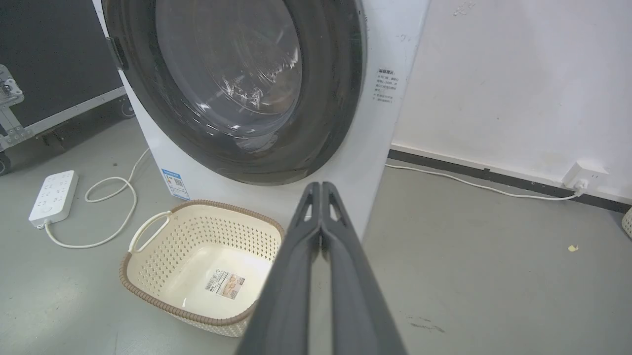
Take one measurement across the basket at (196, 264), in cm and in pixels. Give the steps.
Physical span: about 25.6 cm
Opposite edges: (175, 316), (222, 203)
Span in the image = sqrt((222 - 175)^2 + (316 - 203)^2) = 122 px
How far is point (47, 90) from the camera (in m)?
0.847
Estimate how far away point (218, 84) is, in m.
0.500
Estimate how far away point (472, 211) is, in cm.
81.2
